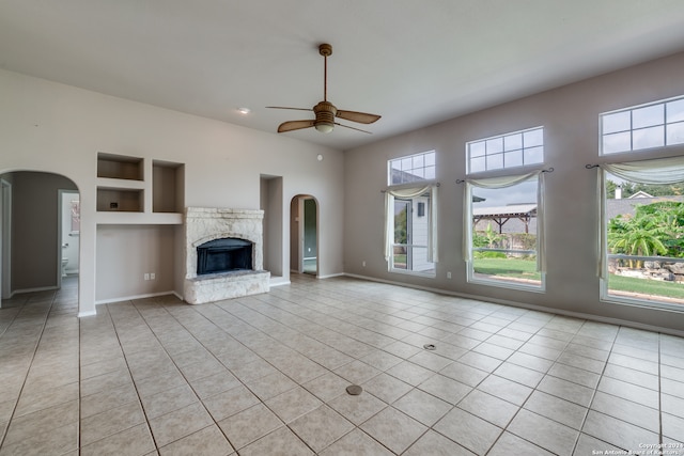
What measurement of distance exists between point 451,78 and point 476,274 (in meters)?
3.40

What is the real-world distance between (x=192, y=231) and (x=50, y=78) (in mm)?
2823

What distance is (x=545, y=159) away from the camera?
15.1 feet

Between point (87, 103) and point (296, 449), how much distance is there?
18.2ft

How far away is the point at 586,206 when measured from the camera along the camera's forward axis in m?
4.22

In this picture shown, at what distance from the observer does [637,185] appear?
395 cm

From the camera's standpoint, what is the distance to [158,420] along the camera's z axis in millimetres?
2066

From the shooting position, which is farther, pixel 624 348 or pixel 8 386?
pixel 624 348

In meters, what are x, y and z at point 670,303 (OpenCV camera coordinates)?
(4.14, 0.96, 3.70)

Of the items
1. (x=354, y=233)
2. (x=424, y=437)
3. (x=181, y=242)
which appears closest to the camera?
(x=424, y=437)

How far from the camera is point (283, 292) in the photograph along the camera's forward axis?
5953mm

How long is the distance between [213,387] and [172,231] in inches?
164

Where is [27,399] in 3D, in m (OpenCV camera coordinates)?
(-2.47, 1.35, 2.30)

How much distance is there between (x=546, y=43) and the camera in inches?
132

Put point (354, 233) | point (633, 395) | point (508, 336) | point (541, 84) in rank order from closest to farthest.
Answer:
point (633, 395) < point (508, 336) < point (541, 84) < point (354, 233)

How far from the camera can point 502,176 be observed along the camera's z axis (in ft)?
16.5

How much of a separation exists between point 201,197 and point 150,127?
1394mm

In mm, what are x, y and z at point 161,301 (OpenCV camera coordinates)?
(-3188, 1305, 5199)

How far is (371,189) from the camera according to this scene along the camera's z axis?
7.31 metres

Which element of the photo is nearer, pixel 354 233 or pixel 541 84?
pixel 541 84

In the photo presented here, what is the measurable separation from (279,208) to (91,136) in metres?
3.44

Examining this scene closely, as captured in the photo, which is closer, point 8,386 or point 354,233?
point 8,386

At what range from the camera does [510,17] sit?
9.67 feet
